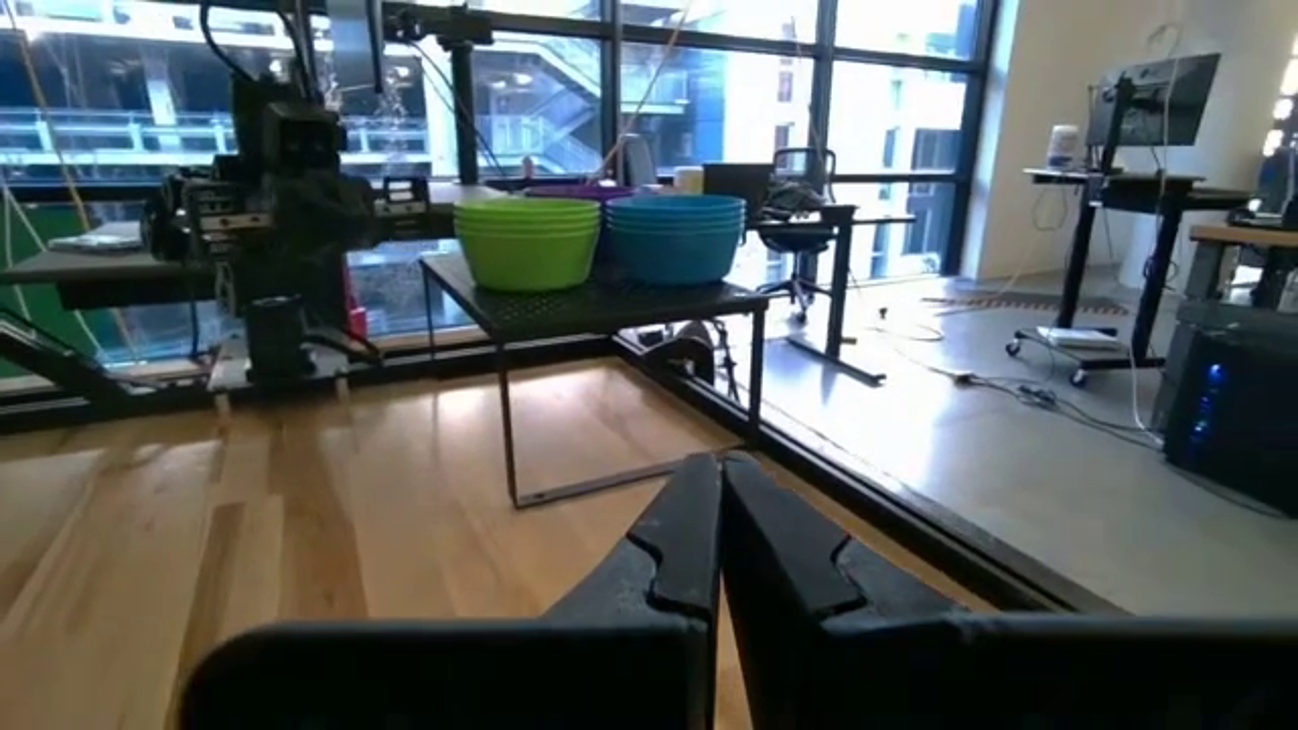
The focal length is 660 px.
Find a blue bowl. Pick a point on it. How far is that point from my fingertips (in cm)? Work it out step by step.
Where the fingertips would meet: at (724, 480), depth ≈ 10.9 cm
Blue bowl: at (664, 260), depth ≈ 53.8 cm
Forward = object depth − fingertip depth = 53.8 − 10.9 = 42.9 cm
Right of the fingertips ≈ -0.7 cm
Down from the fingertips ≈ -10.6 cm
Total distance = √(forward² + right² + down²) = √(42.9² + (-0.7)² + (-10.6)²) = 44.2 cm
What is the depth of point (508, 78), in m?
3.37
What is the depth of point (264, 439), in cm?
58.1
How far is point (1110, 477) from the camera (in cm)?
239.0
